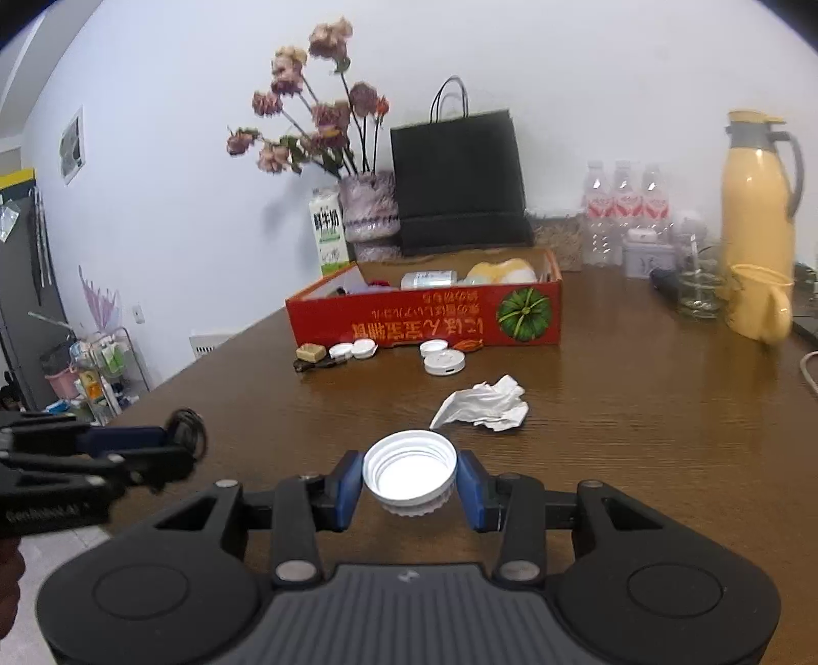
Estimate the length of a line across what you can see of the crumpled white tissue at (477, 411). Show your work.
True size ≈ 7.2 cm
Edge pixels: (429, 427), (523, 397)
Size in the image = √((523 − 429)² + (427 − 397)²) = 99 px
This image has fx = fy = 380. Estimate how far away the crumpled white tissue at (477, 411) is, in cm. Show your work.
Distance = focal length × true size / size in the image = 380 × 7.2 / 99 = 27.6 cm
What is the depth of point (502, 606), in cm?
4.8
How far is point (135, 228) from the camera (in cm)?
119.4
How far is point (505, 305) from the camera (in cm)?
38.6
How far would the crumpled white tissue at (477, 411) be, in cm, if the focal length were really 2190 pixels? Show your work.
Distance = focal length × true size / size in the image = 2190 × 7.2 / 99 = 159.3 cm
